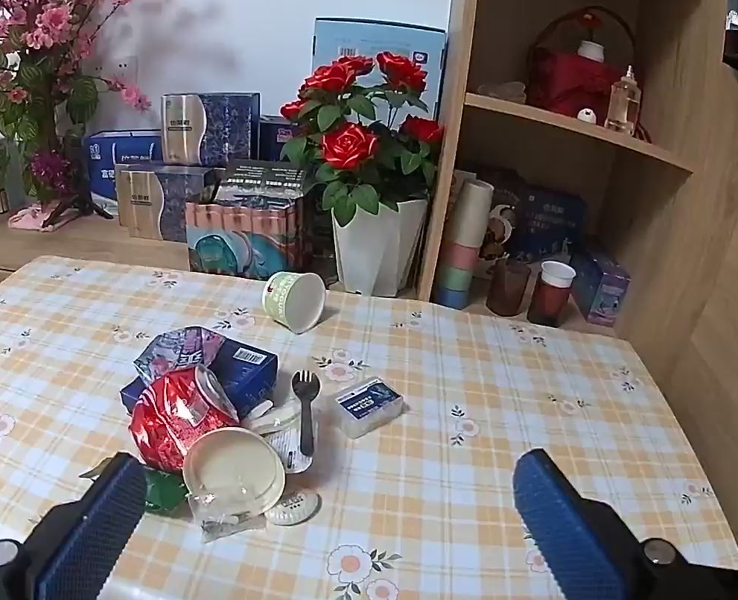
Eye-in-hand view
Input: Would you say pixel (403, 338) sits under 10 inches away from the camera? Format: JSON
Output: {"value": false}
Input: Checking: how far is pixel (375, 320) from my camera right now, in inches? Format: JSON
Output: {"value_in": 28.0}
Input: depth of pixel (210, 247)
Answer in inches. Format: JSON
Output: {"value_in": 30.9}
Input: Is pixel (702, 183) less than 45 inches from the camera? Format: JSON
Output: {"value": true}
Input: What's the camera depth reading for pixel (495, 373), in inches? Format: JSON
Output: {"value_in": 24.8}
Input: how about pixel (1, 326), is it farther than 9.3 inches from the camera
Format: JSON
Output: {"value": true}
